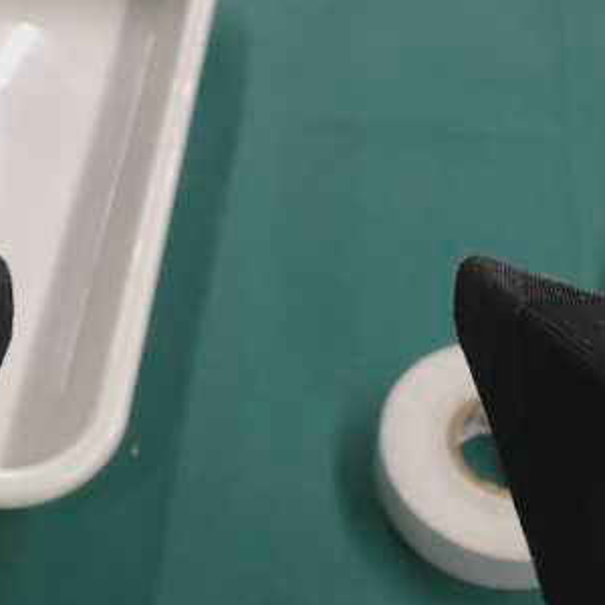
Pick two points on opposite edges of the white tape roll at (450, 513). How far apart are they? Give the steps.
True size ≈ 6.5 cm
Edge pixels: (405, 376), (474, 581)
Apparent size = √((474 − 405)² + (581 − 376)²) = 216 px
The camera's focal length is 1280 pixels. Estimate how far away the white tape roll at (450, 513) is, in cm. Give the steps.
Distance = focal length × true size ÷ apparent size = 1280 × 6.5 ÷ 216 = 38.5 cm
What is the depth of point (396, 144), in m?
0.494
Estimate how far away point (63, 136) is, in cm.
49.1
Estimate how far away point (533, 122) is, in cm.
50.4
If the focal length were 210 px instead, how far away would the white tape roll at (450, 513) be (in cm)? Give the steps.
Distance = focal length × true size ÷ apparent size = 210 × 6.5 ÷ 216 = 6.3 cm
